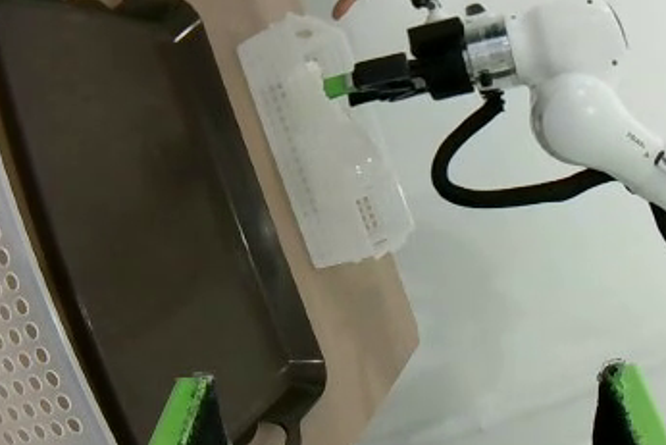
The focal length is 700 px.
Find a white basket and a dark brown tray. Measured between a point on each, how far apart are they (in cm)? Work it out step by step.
White basket: pixel (345, 195), depth ≈ 74.0 cm
Dark brown tray: pixel (166, 266), depth ≈ 49.8 cm
Gap across the image ≈ 12.9 cm
Depth gap = 74.0 - 49.8 = 24.2 cm
Total distance = sqrt(gap across the image^2 + depth gap^2) = sqrt(12.9^2 + 24.2^2) = 27.4 cm
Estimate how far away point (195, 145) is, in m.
0.60
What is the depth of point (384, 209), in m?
0.90
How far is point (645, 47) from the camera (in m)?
1.50
